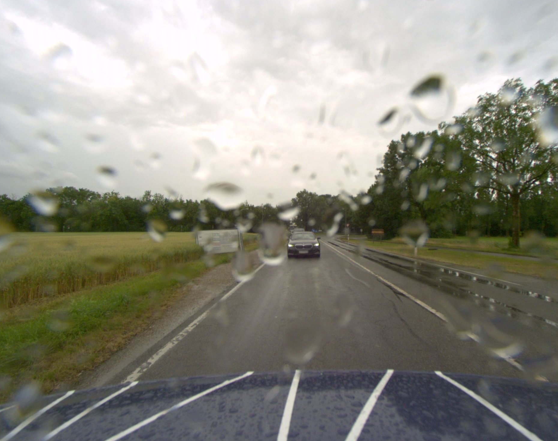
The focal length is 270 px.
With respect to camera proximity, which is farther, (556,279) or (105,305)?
(556,279)

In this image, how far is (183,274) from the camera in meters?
10.3

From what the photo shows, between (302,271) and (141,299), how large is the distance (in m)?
5.82

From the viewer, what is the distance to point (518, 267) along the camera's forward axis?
38.1 ft

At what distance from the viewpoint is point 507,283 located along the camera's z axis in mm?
7991

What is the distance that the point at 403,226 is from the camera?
42726 millimetres

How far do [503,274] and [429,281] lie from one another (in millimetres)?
4378

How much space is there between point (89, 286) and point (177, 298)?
13.8ft

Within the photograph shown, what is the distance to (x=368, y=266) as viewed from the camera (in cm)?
1169

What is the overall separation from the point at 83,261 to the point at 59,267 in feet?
4.23

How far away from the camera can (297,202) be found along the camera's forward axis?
2840 inches

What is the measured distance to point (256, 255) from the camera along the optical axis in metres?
20.0

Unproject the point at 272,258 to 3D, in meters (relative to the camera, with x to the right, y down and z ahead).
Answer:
(-0.32, 2.30, 16.46)

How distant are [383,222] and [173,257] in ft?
120

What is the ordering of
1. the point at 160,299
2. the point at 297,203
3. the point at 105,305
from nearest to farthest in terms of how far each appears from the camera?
the point at 105,305
the point at 160,299
the point at 297,203

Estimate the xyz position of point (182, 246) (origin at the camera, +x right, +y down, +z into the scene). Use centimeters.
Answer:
(-616, 169, 1802)

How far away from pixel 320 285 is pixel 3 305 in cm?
782

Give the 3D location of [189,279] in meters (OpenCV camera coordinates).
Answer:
(-3.17, 2.15, 10.02)

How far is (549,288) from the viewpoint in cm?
724

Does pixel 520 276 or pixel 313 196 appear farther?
pixel 313 196

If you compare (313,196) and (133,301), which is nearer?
(133,301)

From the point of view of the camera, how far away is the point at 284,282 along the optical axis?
28.5 ft

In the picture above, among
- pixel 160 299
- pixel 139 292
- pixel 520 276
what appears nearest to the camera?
pixel 160 299
